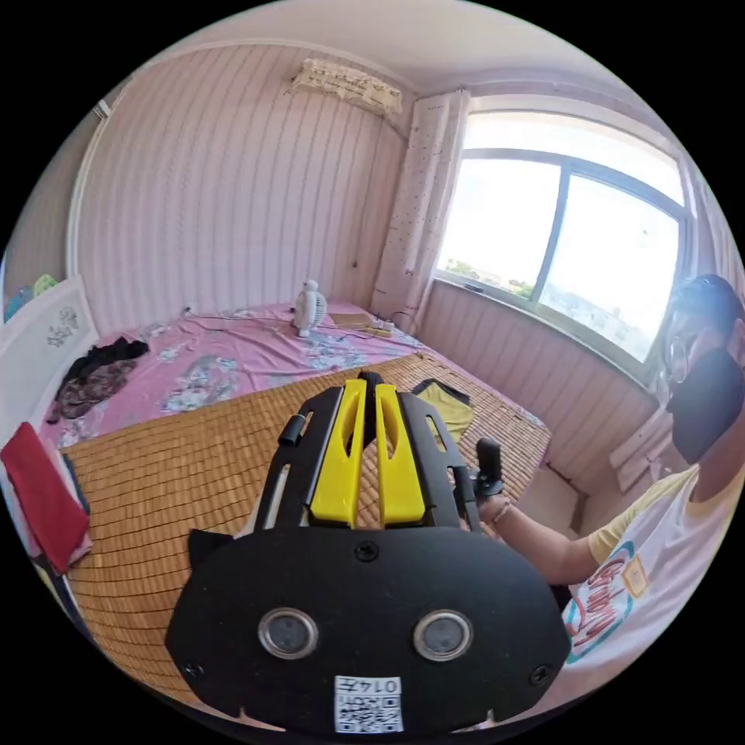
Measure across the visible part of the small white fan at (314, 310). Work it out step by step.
True size ≈ 22.4 cm
Edges: (295, 304), (325, 314)
Size in the image = √((325 - 295)² + (314 - 304)²) = 32 px
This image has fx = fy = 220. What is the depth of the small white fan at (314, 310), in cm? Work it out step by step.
Distance = focal length · true size / size in the image = 220 · 22.4 / 32 = 154.0 cm
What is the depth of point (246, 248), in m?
1.60
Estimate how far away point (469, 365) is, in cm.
203.2
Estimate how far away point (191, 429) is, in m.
0.67
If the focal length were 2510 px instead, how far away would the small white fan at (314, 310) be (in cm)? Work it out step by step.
Distance = focal length · true size / size in the image = 2510 · 22.4 / 32 = 1757.0 cm
